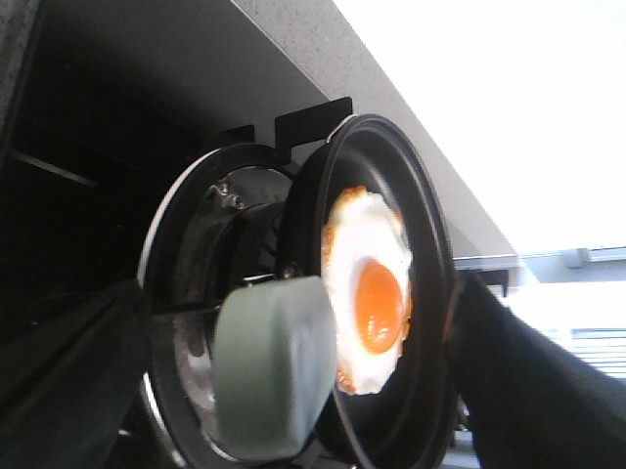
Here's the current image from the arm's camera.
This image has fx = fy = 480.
50 centimetres — is point <110, 74> closer than that to the camera? Yes or no?
Yes
Tell me if point <287, 447> is beyond 5 centimetres from the camera. Yes or no?
Yes
Tell me how far into the scene point <7, 322> sits, measured from the camera. A rough figure will do. Write numbers in words.
Sixteen centimetres
Give me the direct distance from point <253, 173> to point <287, 447>. A rough figure will do. Write numbers in words.
Nineteen centimetres
Nearer to camera: point <236, 312>, or point <324, 361>?
Point <236, 312>
